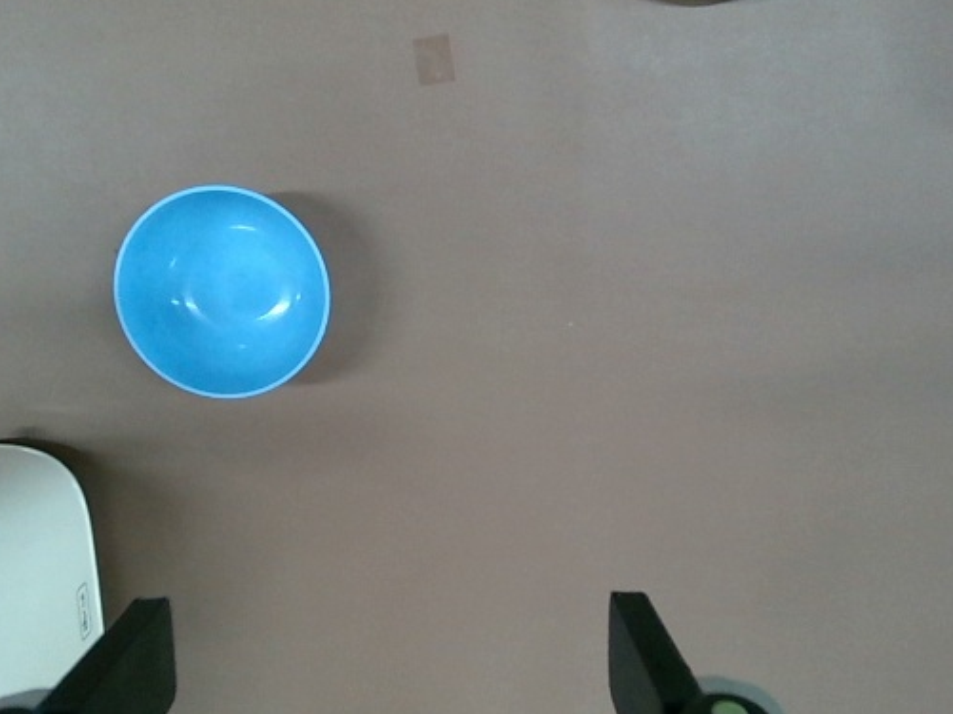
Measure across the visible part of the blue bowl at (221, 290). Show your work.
Actual size ≈ 13.5 cm
Opposite edges: (173, 194), (271, 390)
Apparent size = √((271 - 173)² + (390 - 194)²) = 219 px
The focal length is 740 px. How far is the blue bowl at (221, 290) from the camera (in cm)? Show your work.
Depth = focal length × actual size / apparent size = 740 × 13.5 / 219 = 45.6 cm
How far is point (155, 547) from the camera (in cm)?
55.5
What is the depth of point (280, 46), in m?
0.479
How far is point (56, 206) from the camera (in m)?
0.500
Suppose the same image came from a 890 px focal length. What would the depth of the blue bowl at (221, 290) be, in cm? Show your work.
Depth = focal length × actual size / apparent size = 890 × 13.5 / 219 = 54.9 cm
